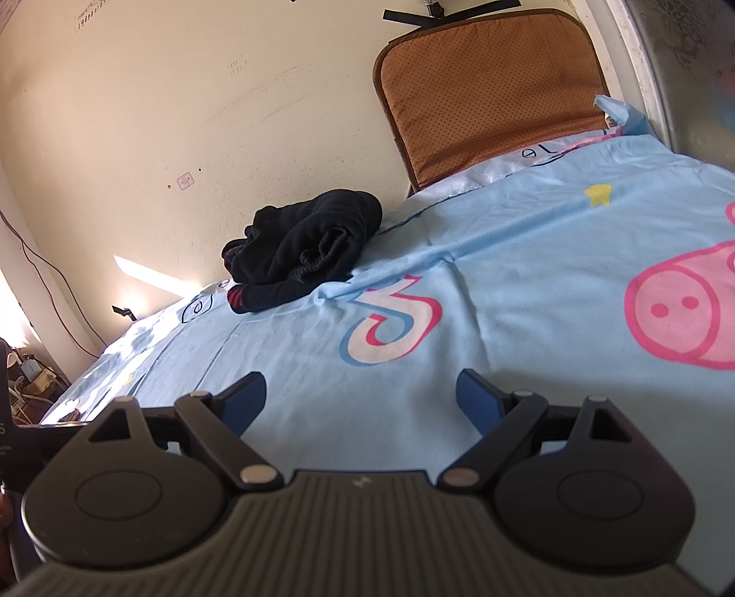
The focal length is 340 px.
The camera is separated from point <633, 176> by 8.0 inches.
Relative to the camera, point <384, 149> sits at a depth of 14.6 inches.
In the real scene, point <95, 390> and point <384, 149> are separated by 20.7 inches, point to point.
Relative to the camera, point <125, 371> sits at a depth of 15.1 inches.
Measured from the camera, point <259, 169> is 15.7 inches away.
